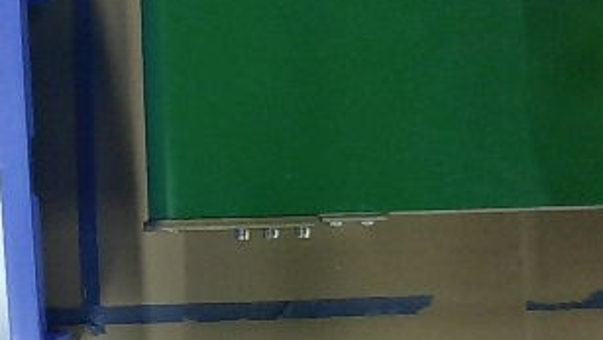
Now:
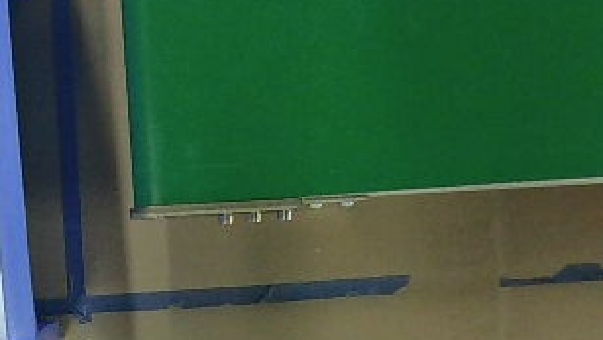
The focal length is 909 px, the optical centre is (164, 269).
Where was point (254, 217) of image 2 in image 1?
[271, 233]
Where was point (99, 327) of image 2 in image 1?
[113, 338]
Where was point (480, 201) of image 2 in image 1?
[509, 220]
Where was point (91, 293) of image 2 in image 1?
[105, 304]
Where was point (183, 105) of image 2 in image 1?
[202, 116]
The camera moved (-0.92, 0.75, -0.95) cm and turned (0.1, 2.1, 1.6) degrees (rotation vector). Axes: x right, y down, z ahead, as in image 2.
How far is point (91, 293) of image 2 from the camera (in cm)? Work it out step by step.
Match in image 1: (105, 304)
Lens distortion: small
Without the rotation = (105, 304) rotated by (-0.1, -2.1, -1.6) degrees = (72, 308)
Disparity in x = 72 - 91 = -19 px
Pixels from centre = 72 - 164 = -92 px
Depth = (focal length * move right - pixels from centre * move ahead) / disparity = (909 * (-0.92) - (-92) * (-0.95)) / (-19) = (-836.28 - 87.4) / (-19) = -923.68 / (-19) = 48.6 cm
